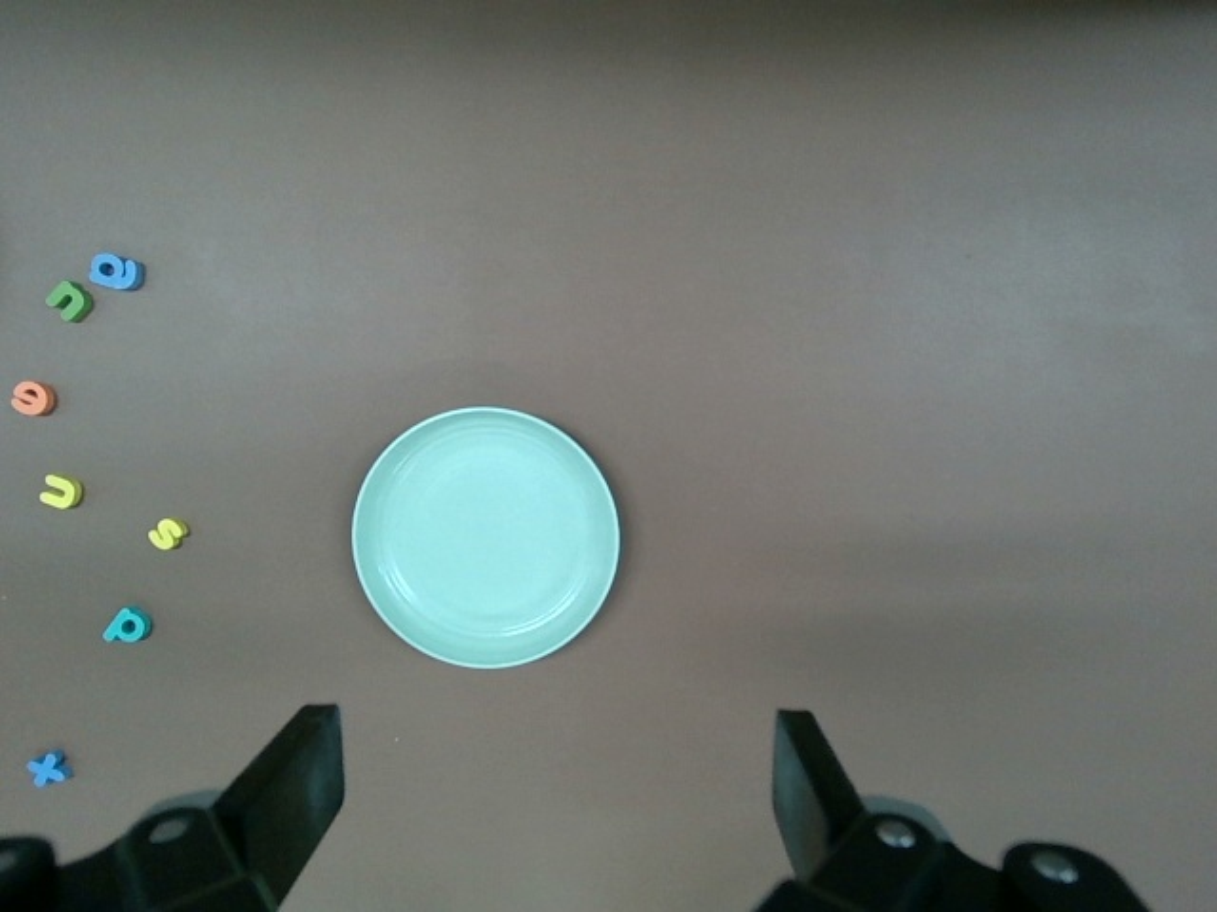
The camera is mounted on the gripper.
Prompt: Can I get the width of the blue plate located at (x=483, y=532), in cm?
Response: I'd put it at 20.0 cm.

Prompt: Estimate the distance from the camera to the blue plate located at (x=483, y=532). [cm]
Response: 56.9 cm.

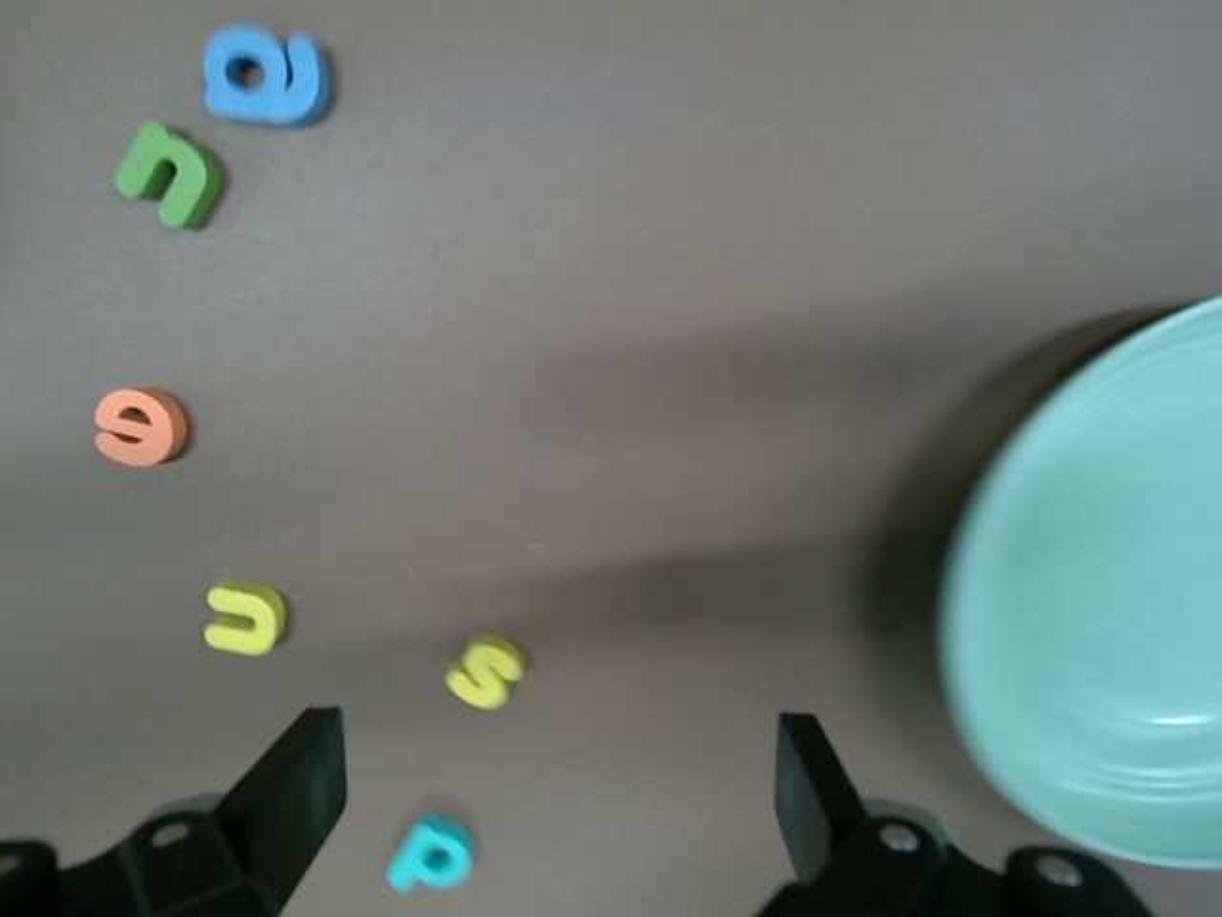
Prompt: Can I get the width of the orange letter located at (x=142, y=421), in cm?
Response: I'd put it at 2.6 cm.

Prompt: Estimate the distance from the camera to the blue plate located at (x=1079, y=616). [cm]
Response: 25.0 cm.

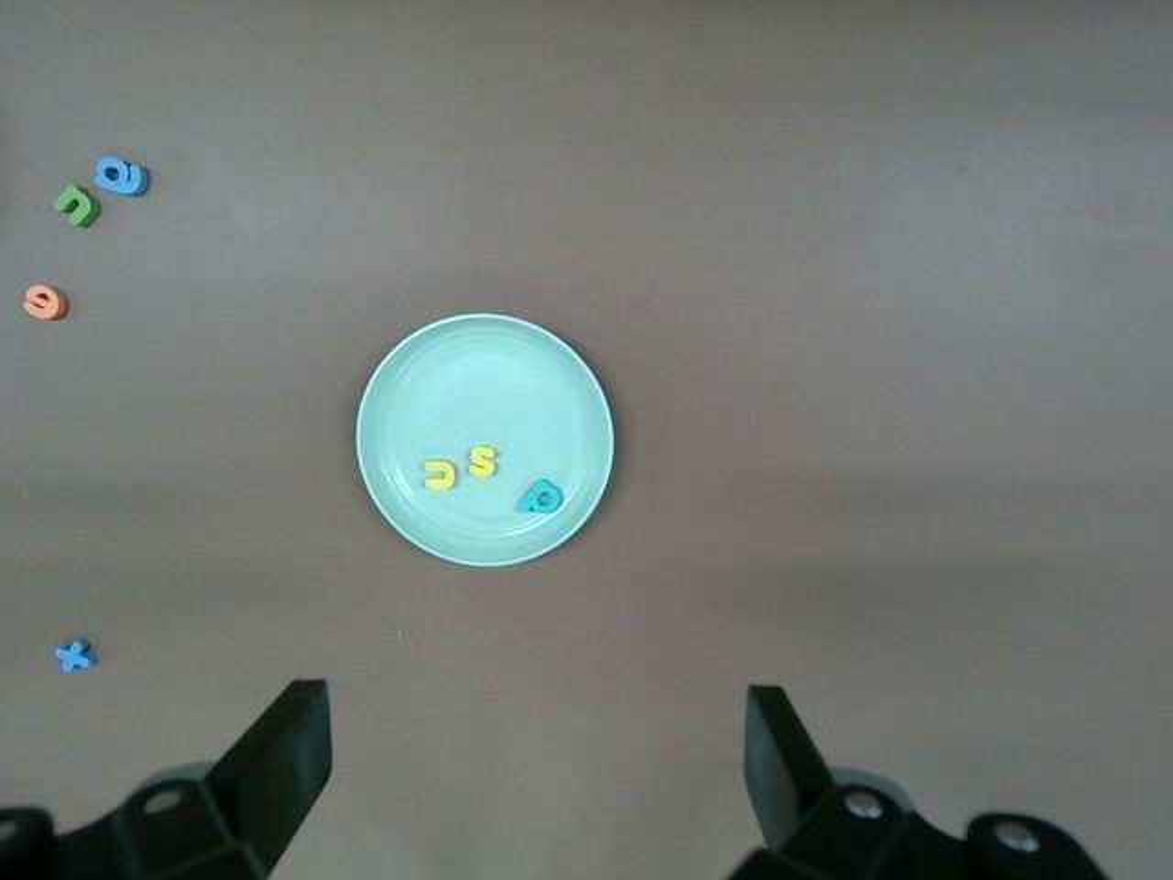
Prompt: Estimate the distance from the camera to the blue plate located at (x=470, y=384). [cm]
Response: 56.1 cm.

